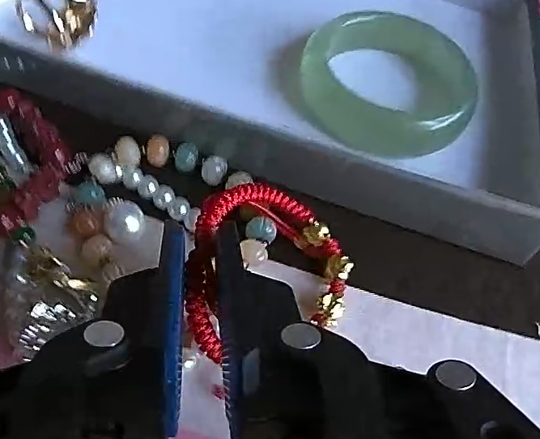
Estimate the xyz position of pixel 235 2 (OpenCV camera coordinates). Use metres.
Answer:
(-0.016, -0.114, 0.247)

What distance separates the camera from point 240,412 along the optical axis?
0.238 ft

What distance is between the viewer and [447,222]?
16.7cm

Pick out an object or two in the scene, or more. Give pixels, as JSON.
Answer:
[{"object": "red cord bracelet", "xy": [255, 253]}]

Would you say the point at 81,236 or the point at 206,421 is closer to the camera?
the point at 206,421

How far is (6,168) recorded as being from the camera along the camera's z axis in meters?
0.172

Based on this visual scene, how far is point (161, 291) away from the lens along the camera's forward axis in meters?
0.092

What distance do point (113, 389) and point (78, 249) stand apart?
0.095 m

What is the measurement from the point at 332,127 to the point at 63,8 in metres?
0.130

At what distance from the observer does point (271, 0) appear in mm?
251

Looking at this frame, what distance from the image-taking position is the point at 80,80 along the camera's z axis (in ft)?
0.570

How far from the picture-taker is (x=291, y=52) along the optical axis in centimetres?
22.7

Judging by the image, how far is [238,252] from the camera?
11.2 centimetres

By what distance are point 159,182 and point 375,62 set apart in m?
0.122

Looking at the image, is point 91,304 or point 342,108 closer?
point 91,304

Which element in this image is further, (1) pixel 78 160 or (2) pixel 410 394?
(1) pixel 78 160

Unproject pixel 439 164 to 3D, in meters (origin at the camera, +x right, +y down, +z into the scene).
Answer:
(0.070, -0.020, 0.197)

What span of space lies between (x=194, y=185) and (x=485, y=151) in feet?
0.410
